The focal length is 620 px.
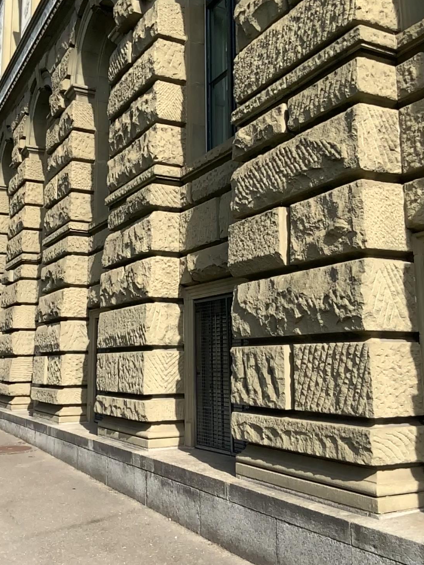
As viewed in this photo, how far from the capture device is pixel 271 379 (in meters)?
4.62

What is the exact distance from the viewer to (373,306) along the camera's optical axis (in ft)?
12.6

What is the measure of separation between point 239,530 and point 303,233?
85.4 inches

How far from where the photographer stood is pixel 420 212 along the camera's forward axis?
397 centimetres

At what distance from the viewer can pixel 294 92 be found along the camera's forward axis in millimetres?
4604

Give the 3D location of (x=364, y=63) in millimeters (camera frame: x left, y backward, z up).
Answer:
(-1026, -4142, 1470)

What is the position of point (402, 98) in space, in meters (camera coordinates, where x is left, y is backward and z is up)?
(-1.22, -3.97, 1.18)

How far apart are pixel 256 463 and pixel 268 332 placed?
3.22 feet

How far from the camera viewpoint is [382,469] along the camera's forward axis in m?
3.73

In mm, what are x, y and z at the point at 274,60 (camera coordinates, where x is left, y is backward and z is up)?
(-490, -4832, 1746)

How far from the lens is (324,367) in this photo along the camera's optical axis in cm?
414

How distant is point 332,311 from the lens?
4.04m

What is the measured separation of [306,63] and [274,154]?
697mm

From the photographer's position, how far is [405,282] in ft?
13.2

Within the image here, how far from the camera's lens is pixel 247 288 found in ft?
16.0

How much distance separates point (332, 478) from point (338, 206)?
173 cm
